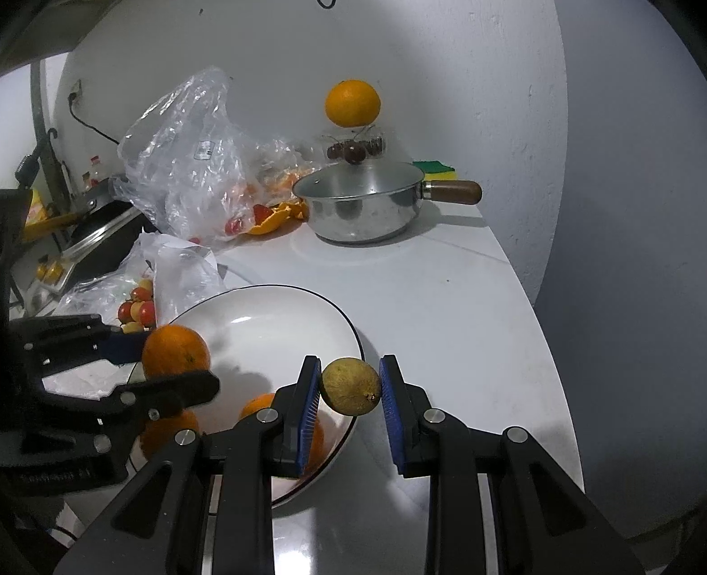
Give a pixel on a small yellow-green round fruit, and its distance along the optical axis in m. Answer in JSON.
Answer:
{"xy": [350, 386], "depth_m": 0.105}

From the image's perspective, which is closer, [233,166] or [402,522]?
[402,522]

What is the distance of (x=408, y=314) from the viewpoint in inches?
8.73

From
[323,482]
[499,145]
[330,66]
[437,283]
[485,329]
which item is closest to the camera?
[323,482]

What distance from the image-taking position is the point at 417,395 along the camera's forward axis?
0.09 m

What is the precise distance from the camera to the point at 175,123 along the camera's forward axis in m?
0.29

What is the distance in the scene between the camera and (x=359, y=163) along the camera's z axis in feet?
1.03

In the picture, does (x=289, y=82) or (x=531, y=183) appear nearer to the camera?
(x=289, y=82)

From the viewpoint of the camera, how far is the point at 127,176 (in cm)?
29.7

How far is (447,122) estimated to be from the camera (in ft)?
1.56

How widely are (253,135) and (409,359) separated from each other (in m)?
0.61

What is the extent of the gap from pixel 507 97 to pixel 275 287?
0.58 m

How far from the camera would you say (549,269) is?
1.331 ft

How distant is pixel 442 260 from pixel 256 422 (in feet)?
0.81

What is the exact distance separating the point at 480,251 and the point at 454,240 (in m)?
0.04

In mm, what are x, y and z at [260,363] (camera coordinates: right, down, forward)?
(-68, 56, 190)

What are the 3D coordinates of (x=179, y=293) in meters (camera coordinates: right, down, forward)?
(-0.201, 0.007, 0.275)

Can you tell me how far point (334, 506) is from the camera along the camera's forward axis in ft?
0.36
